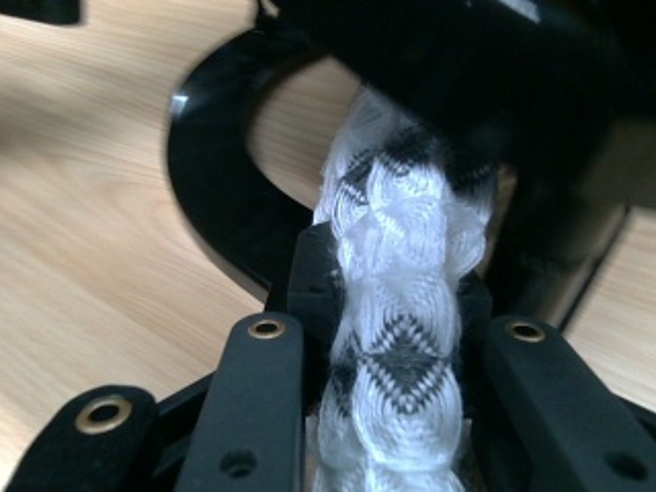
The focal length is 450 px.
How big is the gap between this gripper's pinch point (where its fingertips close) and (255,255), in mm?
63

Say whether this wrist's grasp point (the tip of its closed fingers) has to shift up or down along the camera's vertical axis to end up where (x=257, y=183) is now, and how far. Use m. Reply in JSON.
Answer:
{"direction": "up", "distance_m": 0.035}

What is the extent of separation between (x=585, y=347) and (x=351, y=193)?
0.356 ft

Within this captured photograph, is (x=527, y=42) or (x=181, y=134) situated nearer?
(x=527, y=42)

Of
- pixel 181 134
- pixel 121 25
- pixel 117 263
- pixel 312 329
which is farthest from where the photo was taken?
pixel 121 25

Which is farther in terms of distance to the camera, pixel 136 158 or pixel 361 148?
pixel 136 158

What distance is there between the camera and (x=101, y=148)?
0.229 m

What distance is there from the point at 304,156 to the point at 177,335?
10.5cm

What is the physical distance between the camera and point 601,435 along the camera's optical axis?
0.053 metres

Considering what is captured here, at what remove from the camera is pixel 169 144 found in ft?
0.687

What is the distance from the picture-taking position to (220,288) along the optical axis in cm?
16.6

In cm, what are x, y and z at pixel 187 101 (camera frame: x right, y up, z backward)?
(-7.3, 7.5, -23.2)

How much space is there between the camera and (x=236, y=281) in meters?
0.166

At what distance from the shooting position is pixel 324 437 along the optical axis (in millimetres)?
74

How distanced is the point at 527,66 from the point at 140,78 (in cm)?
26.8

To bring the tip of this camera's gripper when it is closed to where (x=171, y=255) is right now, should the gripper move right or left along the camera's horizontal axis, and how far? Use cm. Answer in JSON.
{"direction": "left", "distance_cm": 7.3}

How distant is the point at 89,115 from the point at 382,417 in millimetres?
253

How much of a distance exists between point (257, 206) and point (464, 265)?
0.115 metres

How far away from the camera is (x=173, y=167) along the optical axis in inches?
7.83

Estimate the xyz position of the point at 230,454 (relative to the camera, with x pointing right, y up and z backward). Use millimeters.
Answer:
(-11, -24, -51)

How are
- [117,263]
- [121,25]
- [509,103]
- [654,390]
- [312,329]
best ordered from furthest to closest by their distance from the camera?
[121,25] > [117,263] > [654,390] > [312,329] > [509,103]

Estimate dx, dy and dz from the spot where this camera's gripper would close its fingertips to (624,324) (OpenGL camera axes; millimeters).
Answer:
(90, -18, -36)

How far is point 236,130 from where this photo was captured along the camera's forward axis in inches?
8.51

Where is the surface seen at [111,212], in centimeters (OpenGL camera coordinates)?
(-9.5, 1.5, -19.6)

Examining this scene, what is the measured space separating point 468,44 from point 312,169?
148 millimetres

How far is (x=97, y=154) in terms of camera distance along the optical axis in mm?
225

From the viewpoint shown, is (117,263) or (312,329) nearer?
(312,329)
